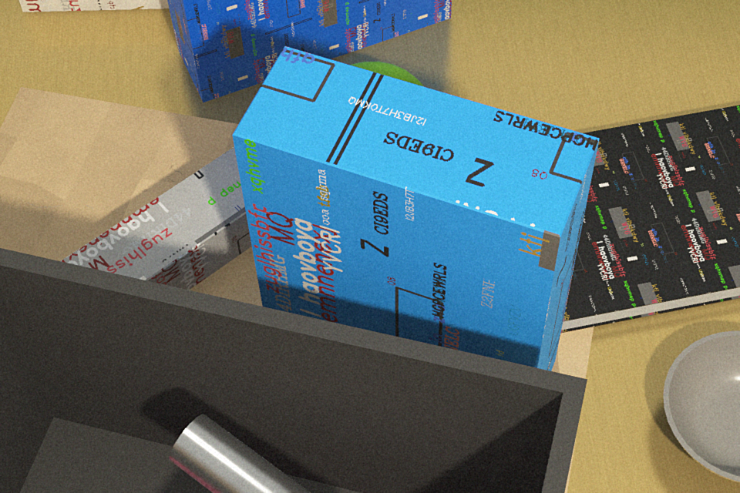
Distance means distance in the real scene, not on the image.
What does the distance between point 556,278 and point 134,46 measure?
0.43 m

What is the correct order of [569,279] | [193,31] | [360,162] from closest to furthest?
[360,162]
[569,279]
[193,31]

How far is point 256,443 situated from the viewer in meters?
0.70

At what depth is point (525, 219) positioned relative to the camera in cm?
56.8

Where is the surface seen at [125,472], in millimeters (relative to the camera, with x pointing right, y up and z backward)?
(-138, -128, -732)

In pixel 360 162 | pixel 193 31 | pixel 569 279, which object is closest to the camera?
pixel 360 162

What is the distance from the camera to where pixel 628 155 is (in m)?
0.83

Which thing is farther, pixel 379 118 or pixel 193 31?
pixel 193 31

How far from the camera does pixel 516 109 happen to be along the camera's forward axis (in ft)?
2.88

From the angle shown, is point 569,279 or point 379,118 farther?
point 569,279

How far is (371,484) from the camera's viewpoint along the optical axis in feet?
2.33

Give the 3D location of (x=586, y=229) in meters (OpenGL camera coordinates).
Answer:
(0.134, 0.011, -0.804)

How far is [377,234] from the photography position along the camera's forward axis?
0.62 metres

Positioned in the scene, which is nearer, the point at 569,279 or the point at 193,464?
the point at 193,464

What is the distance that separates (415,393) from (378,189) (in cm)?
9.7

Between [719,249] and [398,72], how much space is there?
0.23m

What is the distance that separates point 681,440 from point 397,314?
175 mm

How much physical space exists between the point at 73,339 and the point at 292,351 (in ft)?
0.41

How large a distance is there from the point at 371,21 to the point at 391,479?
1.126ft

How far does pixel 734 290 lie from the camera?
0.78m

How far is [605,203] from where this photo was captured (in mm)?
814

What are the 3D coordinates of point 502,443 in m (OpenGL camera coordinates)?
(0.064, -0.095, -0.625)

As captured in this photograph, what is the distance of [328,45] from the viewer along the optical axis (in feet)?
2.94
